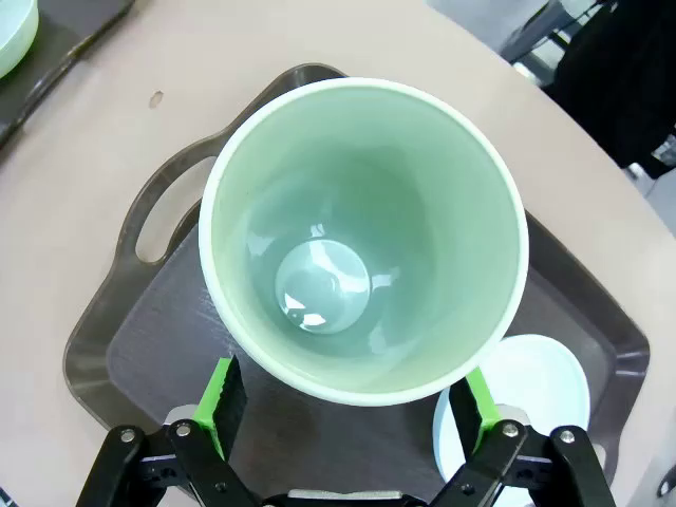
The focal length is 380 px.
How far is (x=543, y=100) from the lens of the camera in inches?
12.19

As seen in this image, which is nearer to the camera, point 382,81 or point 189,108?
point 382,81

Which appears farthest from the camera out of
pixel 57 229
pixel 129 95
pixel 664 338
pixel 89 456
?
pixel 664 338

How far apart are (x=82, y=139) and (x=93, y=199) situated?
0.06 meters

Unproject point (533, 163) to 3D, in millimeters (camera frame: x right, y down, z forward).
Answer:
(164, -85, 295)

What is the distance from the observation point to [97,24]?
0.26 metres

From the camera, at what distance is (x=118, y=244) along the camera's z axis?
21.1 cm

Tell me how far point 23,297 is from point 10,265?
3.1cm

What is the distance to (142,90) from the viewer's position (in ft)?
0.85

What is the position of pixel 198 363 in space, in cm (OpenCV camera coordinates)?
(-9.4, 6.6, 23.1)

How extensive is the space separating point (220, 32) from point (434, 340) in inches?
11.95

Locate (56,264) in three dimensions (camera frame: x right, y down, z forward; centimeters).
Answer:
(-21.3, 0.2, 23.0)

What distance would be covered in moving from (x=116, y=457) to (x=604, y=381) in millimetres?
350

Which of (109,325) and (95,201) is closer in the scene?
(109,325)

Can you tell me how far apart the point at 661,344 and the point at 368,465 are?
0.32 meters

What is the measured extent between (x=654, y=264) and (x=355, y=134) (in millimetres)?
366

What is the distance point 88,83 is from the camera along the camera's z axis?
0.834ft

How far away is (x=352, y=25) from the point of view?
0.29 meters

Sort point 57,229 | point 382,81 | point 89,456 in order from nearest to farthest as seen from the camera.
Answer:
point 382,81, point 89,456, point 57,229

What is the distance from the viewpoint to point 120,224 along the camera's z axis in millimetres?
242

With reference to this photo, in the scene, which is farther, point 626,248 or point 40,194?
point 626,248

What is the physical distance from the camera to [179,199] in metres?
0.25

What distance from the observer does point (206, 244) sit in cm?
8.7
